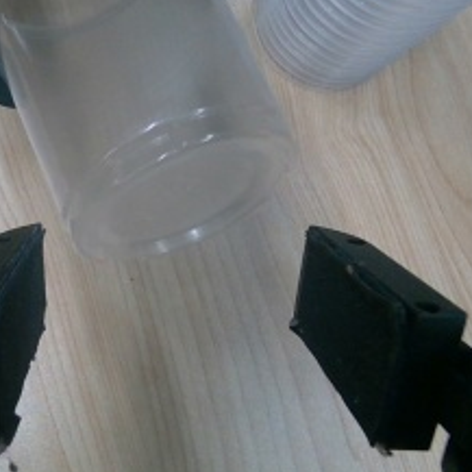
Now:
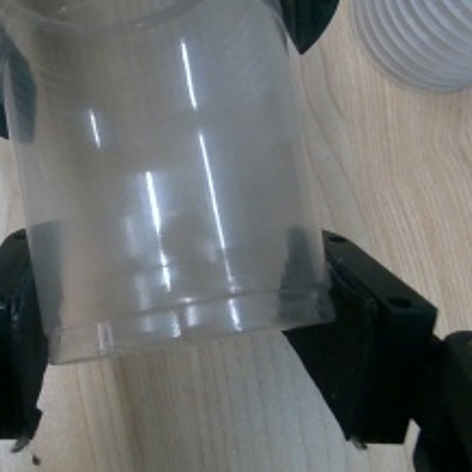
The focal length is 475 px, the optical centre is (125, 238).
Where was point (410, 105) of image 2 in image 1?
[312, 102]
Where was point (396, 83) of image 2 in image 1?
[299, 85]
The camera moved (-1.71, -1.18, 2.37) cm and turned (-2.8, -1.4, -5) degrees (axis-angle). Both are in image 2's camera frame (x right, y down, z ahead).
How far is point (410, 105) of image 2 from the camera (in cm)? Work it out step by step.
Same point in image 1: (312, 102)
Lens distortion: small
With the camera's turn undone = (312, 102) rotated by (2.8, 1.4, 5) degrees = (341, 93)
Parallax in x = 341 - 410 = -69 px
Pixels from centre = 341 - 125 = 216 px
Depth = (focal length * move right - pixels from centre * move ahead) / parallax = (475 * (-1.71) - 216 * 2.37) / (-69) = (-812.25 - 511.92) / (-69) = -1324.17 / (-69) = 19.2 cm
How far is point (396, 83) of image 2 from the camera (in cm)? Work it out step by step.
Same point in image 1: (299, 85)
Lens distortion: small
With the camera's turn undone = (299, 85) rotated by (2.8, 1.4, 5) degrees = (329, 74)
Parallax in x = 329 - 396 = -67 px
Pixels from centre = 329 - 125 = 204 px
Depth = (focal length * move right - pixels from centre * move ahead) / parallax = (475 * (-1.71) - 204 * 2.37) / (-67) = (-812.25 - 483.48) / (-67) = -1295.73 / (-67) = 19.3 cm
